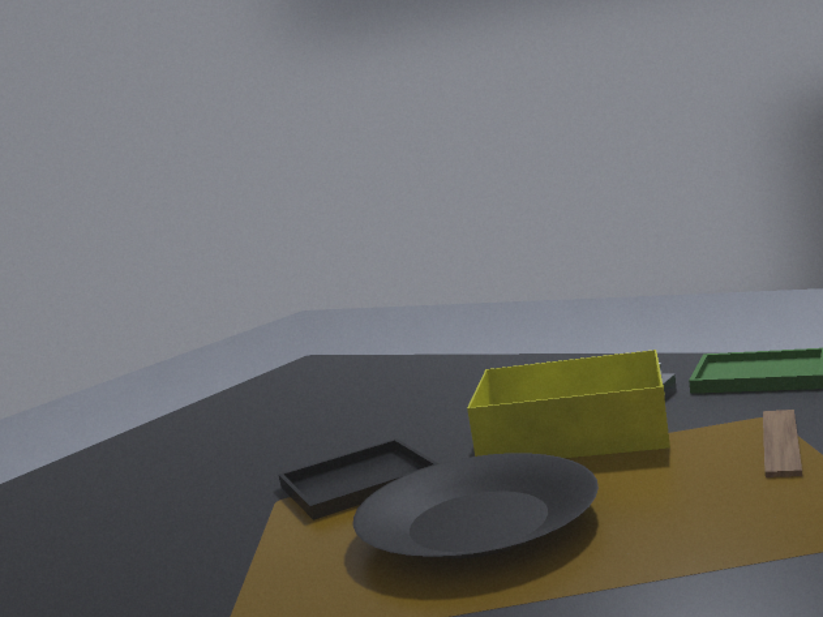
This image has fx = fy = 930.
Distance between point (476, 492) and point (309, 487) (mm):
192
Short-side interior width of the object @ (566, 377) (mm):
139
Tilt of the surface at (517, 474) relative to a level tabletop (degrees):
26
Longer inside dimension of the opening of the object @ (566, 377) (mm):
188
